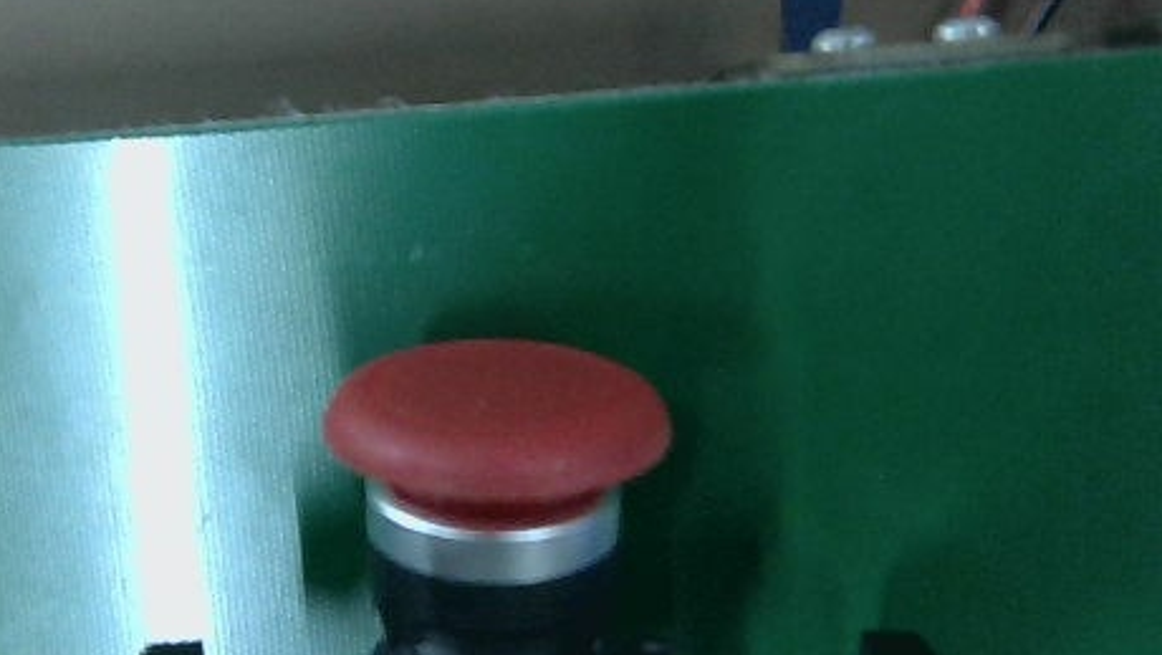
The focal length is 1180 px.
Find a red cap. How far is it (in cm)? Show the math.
Pixel: (496, 416)
Opposite edges: (324, 432), (670, 432)
Size in pixels = 670 - 324 = 346 px
Physical size: about 4.1 cm
Depth = focal length * physical size / size in pixels = 1180 * 4.1 / 346 = 14.0 cm
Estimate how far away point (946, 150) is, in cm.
14.1
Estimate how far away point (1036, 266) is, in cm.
14.2
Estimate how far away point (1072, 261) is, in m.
0.141
